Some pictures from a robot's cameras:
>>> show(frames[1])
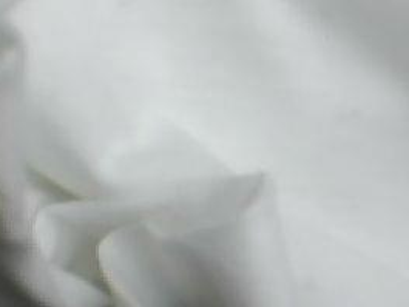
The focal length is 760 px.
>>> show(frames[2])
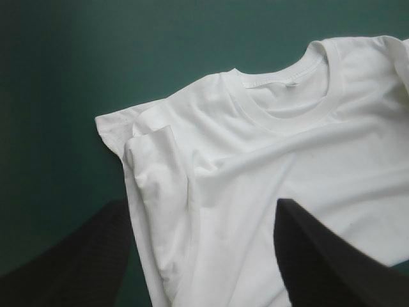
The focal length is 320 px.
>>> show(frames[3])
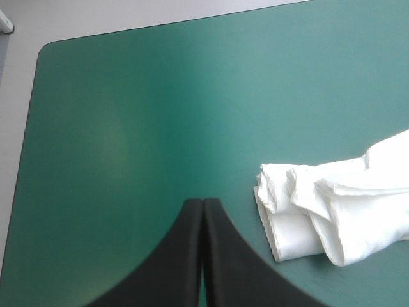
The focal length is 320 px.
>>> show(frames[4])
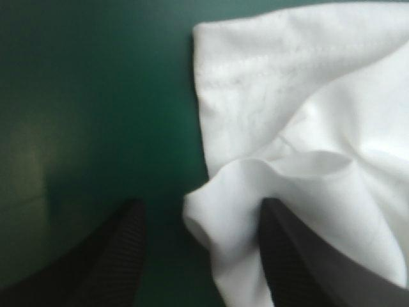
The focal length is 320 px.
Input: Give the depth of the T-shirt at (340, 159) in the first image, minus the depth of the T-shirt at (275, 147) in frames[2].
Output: -27 cm
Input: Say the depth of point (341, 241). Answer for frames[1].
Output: 14 cm
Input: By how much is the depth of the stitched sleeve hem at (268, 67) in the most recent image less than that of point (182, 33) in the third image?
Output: 50 cm
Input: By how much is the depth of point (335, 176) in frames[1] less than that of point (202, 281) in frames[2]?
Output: 21 cm
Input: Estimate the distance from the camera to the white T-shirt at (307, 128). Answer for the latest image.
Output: 12 cm
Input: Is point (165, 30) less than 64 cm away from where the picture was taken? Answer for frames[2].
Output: yes
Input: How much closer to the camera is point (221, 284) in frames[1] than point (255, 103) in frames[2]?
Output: 32 cm
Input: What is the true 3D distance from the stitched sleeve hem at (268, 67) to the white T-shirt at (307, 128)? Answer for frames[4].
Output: 3 cm
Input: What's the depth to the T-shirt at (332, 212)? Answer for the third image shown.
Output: 41 cm
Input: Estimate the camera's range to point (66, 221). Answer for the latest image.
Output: 12 cm
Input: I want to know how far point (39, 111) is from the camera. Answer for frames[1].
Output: 11 cm
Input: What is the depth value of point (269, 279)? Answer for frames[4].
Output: 11 cm
